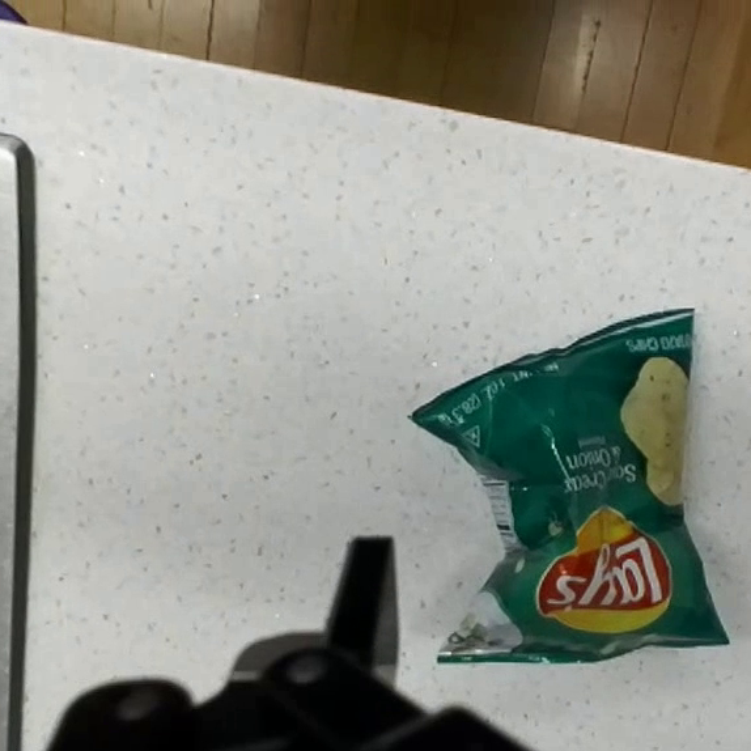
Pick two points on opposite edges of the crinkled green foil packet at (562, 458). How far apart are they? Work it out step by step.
Actual size ≈ 13.3 cm
Endpoints: (550, 349), (587, 662)
Apparent size = √((587 − 550)² + (662 − 349)²) = 315 px
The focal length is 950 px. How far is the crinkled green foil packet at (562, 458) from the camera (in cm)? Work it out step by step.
Distance = focal length × actual size / apparent size = 950 × 13.3 / 315 = 40.1 cm
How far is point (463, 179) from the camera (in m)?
0.40
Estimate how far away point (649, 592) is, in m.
0.39
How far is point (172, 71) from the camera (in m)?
0.38
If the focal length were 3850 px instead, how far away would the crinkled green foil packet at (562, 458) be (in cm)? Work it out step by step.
Distance = focal length × actual size / apparent size = 3850 × 13.3 / 315 = 162.6 cm
